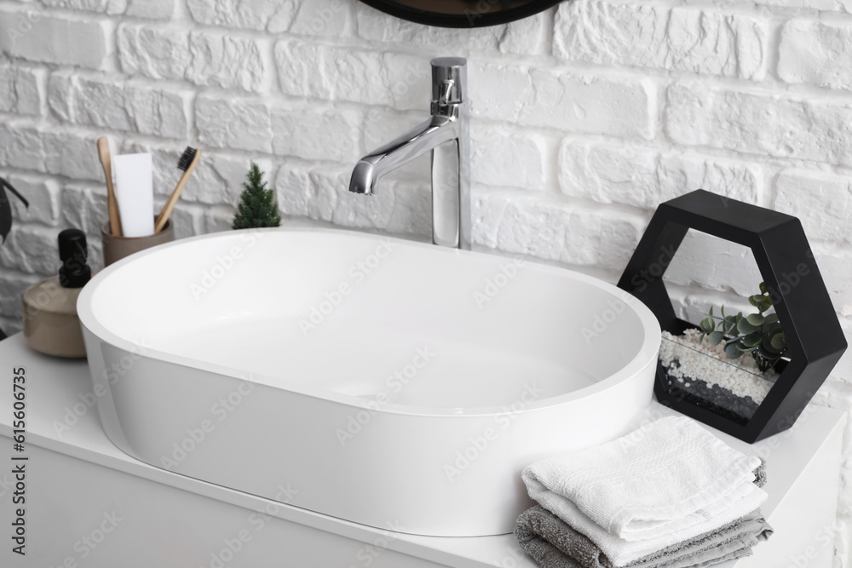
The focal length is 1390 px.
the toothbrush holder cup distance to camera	1.5 m
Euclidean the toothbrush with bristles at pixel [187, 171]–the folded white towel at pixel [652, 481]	0.6 m
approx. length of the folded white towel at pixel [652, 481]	0.2 m
